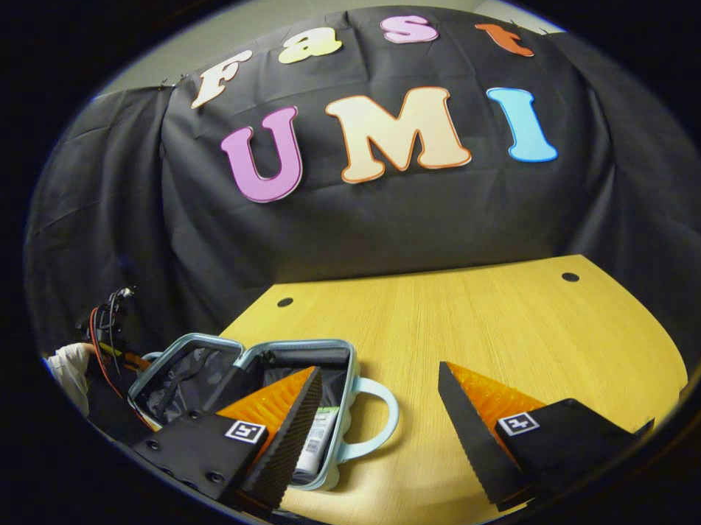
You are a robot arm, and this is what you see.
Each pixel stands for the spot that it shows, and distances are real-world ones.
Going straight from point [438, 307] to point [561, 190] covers 61.1 centimetres.
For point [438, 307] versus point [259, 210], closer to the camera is point [438, 307].
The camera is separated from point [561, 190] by 49.2 centimetres.
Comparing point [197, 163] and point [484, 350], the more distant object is point [197, 163].
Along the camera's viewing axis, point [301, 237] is 72.6 centimetres out.
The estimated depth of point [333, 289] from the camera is 75.2 centimetres.
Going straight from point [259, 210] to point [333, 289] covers 38.1 centimetres.
